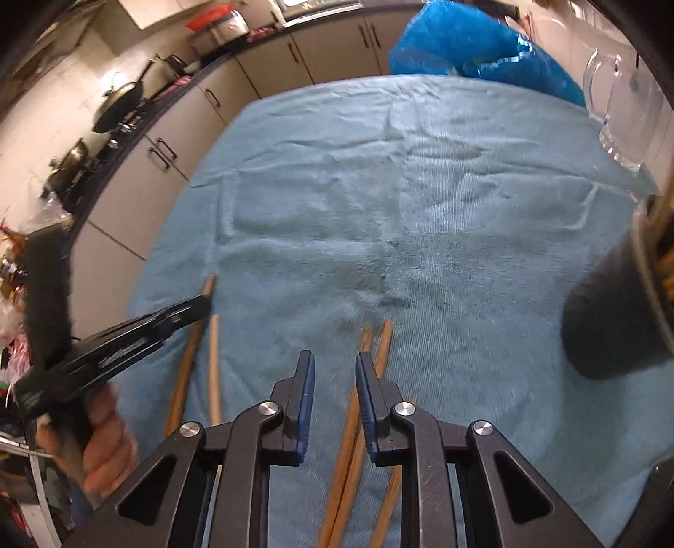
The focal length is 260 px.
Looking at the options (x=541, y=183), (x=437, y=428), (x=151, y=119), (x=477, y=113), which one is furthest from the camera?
(x=151, y=119)

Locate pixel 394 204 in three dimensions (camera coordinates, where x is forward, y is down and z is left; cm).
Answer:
(19.5, -7.0, -5.0)

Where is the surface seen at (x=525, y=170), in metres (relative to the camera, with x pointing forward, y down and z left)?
(0.170, -0.112, -0.180)

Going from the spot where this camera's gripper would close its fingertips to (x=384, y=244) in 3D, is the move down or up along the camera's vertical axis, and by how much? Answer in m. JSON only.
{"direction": "up", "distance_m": 0.071}

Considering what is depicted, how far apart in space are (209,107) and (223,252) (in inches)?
46.02

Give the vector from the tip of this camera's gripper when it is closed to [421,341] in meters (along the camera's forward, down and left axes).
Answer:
(0.022, -0.006, -0.054)

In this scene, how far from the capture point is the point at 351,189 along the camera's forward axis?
0.214m

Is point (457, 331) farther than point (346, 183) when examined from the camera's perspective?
No

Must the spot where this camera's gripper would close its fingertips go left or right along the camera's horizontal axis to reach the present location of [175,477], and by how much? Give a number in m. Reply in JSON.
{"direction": "left", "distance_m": 0.041}

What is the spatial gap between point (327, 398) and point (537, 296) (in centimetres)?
15.8

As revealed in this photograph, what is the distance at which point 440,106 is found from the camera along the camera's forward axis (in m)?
0.233

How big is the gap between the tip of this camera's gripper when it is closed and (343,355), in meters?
0.034

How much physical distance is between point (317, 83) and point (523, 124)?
1307 millimetres

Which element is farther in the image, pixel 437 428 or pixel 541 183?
pixel 541 183

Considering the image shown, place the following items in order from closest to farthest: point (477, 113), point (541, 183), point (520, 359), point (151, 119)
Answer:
1. point (520, 359)
2. point (541, 183)
3. point (477, 113)
4. point (151, 119)

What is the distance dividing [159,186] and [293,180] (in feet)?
2.919

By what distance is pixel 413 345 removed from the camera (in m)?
0.152

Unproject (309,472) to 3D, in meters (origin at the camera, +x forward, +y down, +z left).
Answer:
(0.137, 0.116, 0.014)

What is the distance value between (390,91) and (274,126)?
0.568ft

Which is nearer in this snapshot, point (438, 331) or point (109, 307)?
point (438, 331)

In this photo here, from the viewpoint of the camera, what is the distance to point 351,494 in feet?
0.404

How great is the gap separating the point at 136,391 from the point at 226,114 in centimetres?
133.0

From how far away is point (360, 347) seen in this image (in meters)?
0.161

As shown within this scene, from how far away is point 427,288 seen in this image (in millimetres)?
162

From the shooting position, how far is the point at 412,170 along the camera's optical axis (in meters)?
0.204

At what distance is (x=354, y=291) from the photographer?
0.579ft

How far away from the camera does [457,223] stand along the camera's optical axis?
17.3cm
